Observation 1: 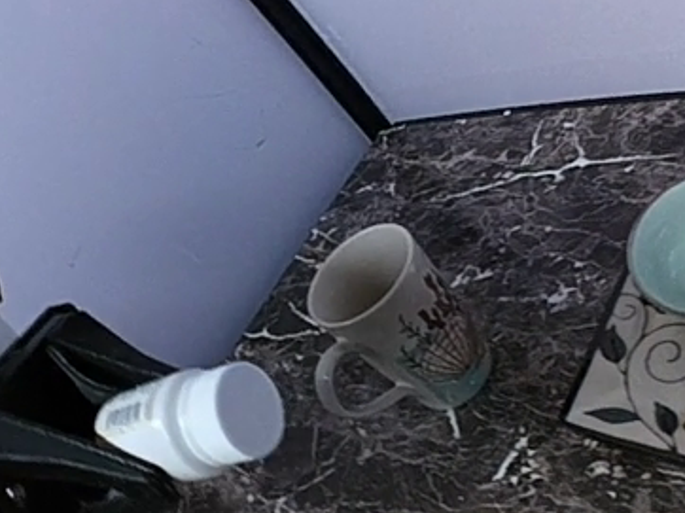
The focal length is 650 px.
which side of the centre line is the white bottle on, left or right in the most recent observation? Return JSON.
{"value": "left"}
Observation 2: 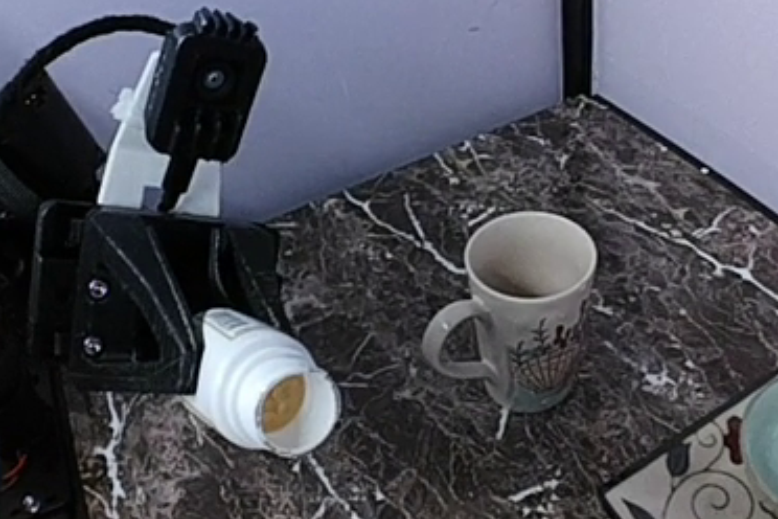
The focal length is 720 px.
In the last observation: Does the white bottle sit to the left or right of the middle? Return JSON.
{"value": "left"}
